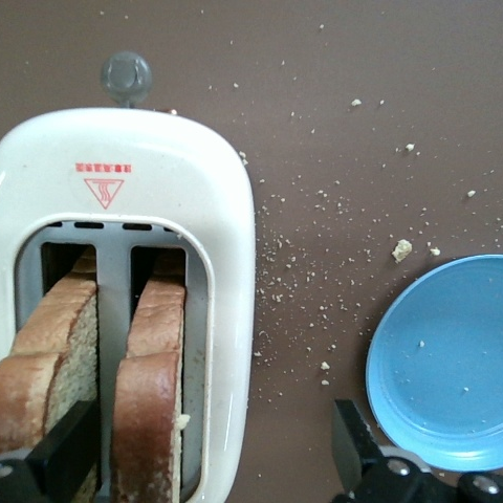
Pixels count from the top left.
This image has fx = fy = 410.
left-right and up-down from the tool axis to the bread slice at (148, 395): left by 2.0 centimeters, then up by 2.0 centimeters
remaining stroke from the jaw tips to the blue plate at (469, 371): 19.5 centimeters
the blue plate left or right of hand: right
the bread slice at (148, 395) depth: 13.1 centimeters
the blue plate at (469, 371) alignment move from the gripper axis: right by 21.6 centimeters, then down by 5.9 centimeters
